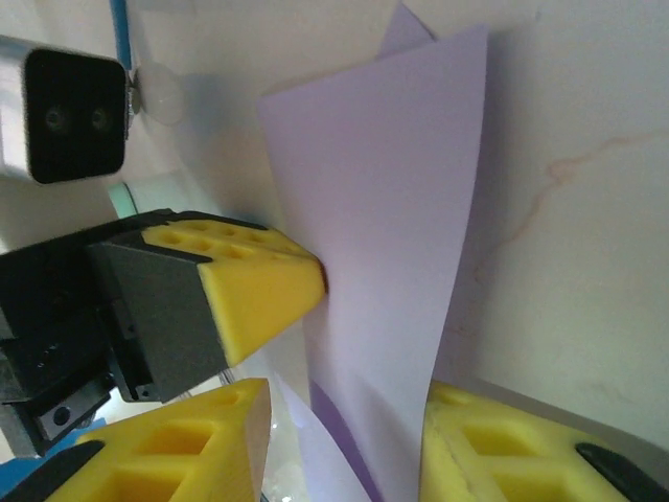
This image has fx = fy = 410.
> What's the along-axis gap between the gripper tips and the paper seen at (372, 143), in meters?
approximately 0.033 m
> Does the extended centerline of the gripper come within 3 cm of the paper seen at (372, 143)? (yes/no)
no
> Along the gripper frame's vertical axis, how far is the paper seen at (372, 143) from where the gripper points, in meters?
up: 0.050 m
